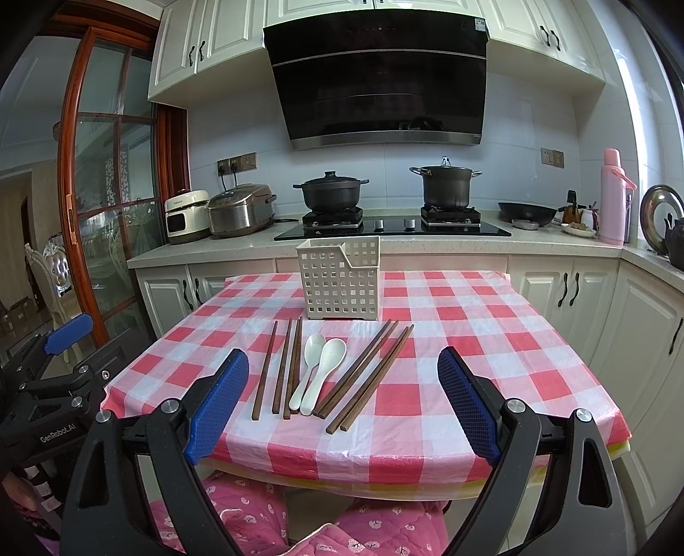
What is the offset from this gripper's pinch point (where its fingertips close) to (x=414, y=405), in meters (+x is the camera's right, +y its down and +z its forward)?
(0.085, 0.113, 0.160)

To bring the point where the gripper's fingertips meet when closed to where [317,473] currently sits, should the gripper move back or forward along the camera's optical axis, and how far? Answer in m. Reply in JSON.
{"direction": "forward", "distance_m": 0.109}

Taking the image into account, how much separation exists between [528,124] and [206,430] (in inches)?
64.76

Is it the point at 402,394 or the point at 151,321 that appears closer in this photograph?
the point at 402,394

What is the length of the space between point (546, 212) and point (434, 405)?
3.617ft

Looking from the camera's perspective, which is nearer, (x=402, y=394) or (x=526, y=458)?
(x=526, y=458)

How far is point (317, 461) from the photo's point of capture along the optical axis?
23.4 centimetres

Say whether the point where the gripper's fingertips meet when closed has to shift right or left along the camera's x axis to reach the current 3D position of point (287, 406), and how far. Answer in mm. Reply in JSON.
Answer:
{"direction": "left", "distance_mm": 71}

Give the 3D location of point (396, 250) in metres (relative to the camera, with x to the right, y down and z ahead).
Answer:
(0.149, -0.090, 0.736)

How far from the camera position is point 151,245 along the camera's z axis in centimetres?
134.9

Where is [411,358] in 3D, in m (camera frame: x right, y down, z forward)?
(0.103, 0.114, 0.381)

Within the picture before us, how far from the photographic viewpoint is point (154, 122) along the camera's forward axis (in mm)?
1076

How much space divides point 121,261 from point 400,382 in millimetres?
1475

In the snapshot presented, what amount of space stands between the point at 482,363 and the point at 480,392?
1.043 ft

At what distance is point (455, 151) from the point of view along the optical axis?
1116 millimetres

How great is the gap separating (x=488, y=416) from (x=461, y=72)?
4.015 ft

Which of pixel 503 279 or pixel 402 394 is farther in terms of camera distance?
pixel 503 279

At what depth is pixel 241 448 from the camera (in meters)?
0.249

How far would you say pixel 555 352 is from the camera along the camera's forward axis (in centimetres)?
32.4

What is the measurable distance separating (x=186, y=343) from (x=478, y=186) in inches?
53.96

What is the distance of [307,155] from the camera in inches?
48.53

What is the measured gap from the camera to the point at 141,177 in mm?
1145

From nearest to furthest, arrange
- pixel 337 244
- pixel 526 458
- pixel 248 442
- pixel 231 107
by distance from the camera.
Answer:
pixel 526 458, pixel 248 442, pixel 337 244, pixel 231 107

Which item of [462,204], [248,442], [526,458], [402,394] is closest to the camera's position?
[526,458]

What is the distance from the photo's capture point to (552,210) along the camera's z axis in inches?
35.28

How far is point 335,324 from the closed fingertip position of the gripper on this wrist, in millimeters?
372

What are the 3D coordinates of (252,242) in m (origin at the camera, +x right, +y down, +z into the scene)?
(-0.320, -0.142, 0.884)
